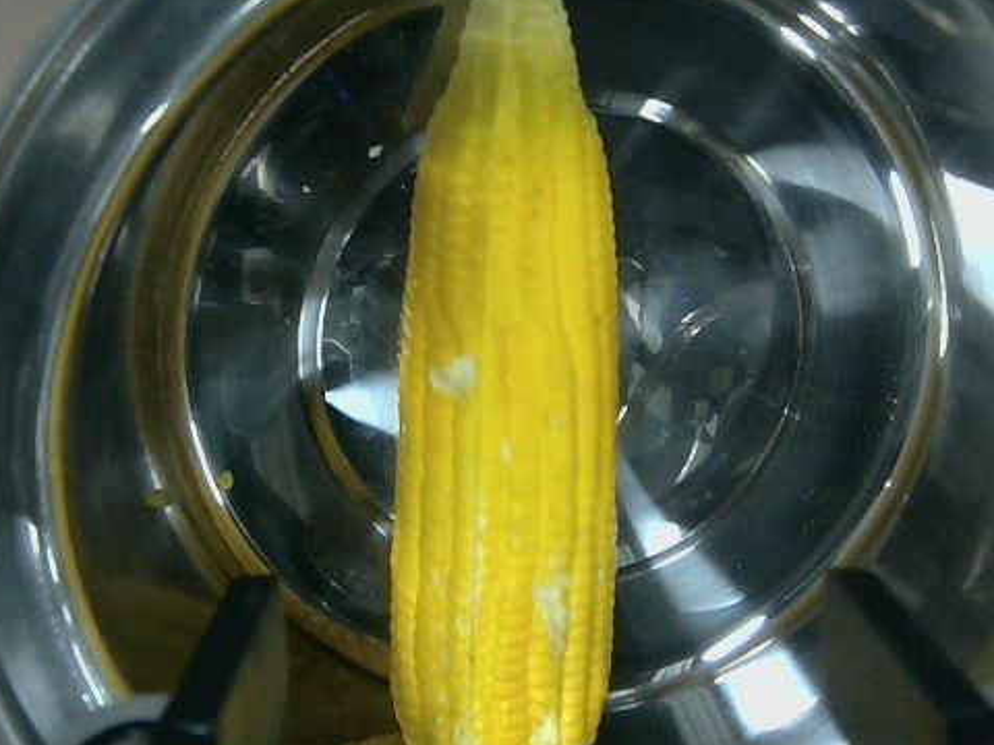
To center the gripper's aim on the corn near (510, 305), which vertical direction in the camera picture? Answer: up
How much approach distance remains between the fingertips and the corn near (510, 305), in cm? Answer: 3.8 cm
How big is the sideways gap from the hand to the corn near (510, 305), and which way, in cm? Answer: 0.5 cm to the left
